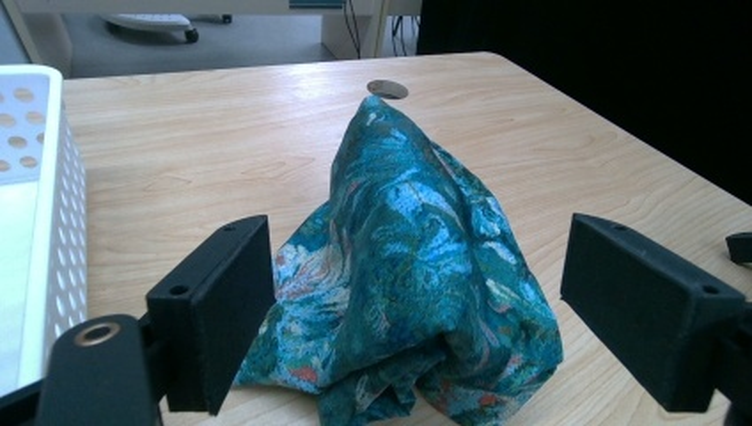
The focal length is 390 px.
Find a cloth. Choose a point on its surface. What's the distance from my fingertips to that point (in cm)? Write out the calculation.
Where the fingertips would meet: at (411, 235), depth ≈ 11.2 cm
Cloth: at (408, 267), depth ≈ 12.7 cm
Forward = object depth − fingertip depth = 12.7 − 11.2 = 1.5 cm
Right of the fingertips ≈ 0.1 cm
Down from the fingertips ≈ 1.2 cm
Total distance = √(forward² + right² + down²) = √(1.5² + 0.1² + 1.2²) = 1.9 cm
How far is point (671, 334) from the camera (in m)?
0.07
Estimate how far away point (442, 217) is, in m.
0.14
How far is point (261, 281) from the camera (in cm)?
8.8
